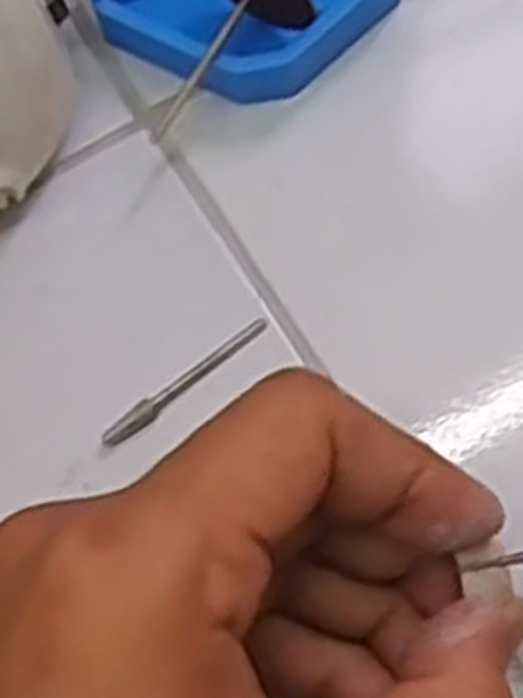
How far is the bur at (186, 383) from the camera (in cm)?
26.5
